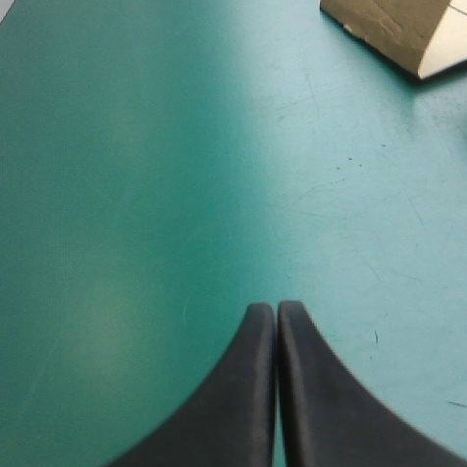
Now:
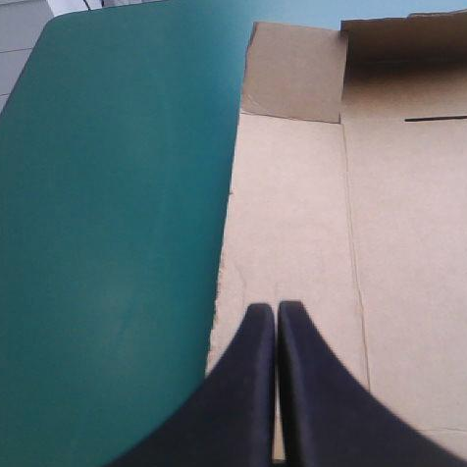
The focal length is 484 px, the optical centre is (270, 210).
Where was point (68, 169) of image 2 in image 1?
[34, 129]
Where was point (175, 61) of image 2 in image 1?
[152, 23]
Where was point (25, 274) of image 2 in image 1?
out of view
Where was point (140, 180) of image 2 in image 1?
[112, 138]
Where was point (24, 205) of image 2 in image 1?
out of view
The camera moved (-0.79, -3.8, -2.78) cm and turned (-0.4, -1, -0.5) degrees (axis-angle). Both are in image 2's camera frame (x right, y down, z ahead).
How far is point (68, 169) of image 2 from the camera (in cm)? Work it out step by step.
In image 1: (34, 129)
Lens distortion: small
Without the rotation = (34, 129) rotated by (0.4, 1, 0.5) degrees = (45, 124)
Shift in y = 124 − 169 = -45 px
Pixels from centre = 124 − 210 = -86 px
Depth = (focal length × move down − pixels from centre × move ahead) ÷ shift = (484 × (-3.8) − (-86) × (-2.78)) ÷ (-45) = (-1839.2 − 239.08) ÷ (-45) = -2078.28 ÷ (-45) = 46.2 cm
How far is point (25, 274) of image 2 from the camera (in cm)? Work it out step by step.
In image 1: out of view, so can't triangulate
Depth ≈ 39.2 cm
